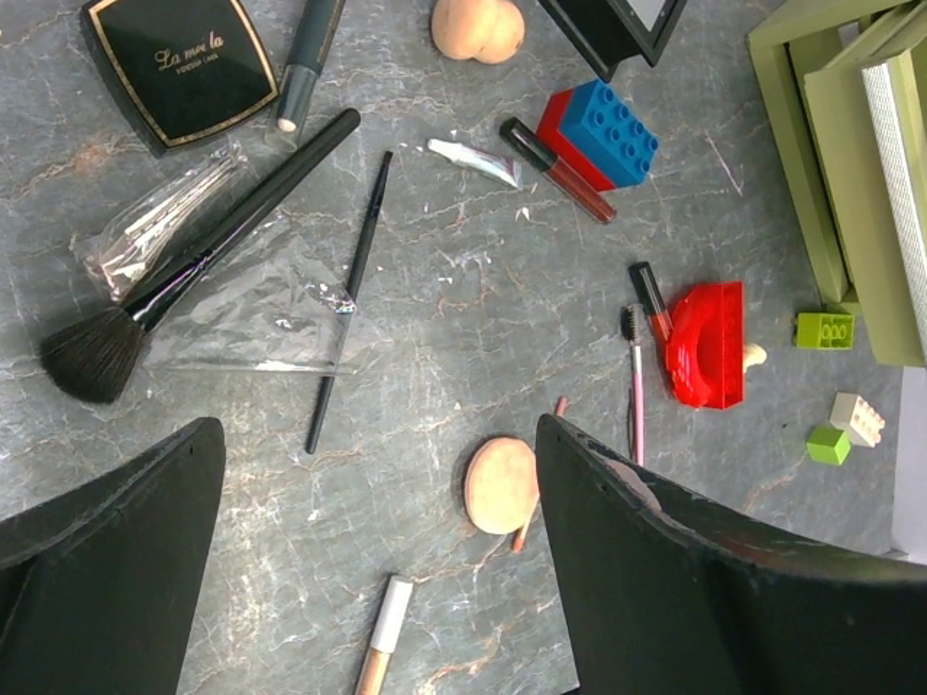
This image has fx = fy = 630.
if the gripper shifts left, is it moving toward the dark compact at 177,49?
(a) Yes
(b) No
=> (a)
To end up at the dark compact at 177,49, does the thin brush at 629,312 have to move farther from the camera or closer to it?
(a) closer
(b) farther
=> (a)
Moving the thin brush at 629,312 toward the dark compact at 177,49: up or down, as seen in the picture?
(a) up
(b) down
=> (a)
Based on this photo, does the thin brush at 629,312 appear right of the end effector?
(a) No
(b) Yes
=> (b)
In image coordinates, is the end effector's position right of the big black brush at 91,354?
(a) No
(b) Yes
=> (b)
